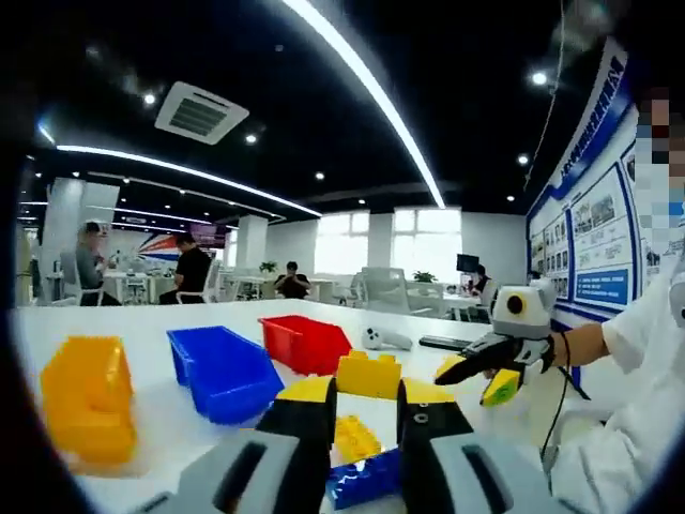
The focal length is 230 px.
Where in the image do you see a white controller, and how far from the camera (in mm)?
[383,338], 543 mm

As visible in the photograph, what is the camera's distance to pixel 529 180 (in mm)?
2726

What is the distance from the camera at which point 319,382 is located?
10.3cm

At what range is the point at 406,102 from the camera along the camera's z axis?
1816mm

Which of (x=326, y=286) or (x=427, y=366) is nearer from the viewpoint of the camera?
(x=427, y=366)

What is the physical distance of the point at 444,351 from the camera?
52.9 centimetres

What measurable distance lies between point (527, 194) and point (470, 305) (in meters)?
2.827

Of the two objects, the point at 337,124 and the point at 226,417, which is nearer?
the point at 226,417

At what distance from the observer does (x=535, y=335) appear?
0.658 ft

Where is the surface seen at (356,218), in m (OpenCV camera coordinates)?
(-0.025, -1.400, 5.445)

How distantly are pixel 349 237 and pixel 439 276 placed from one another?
7.692 ft

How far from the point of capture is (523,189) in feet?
10.390

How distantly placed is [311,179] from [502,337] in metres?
4.377

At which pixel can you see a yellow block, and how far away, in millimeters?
[370, 375], 111 millimeters

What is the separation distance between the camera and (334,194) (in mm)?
4685

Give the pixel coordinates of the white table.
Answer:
(161, 428)

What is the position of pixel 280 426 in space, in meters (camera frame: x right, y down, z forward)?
(-0.026, 0.051, 0.061)

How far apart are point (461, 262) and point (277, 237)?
15.830 ft

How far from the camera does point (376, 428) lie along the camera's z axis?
230 millimetres

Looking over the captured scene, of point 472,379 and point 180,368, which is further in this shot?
point 472,379
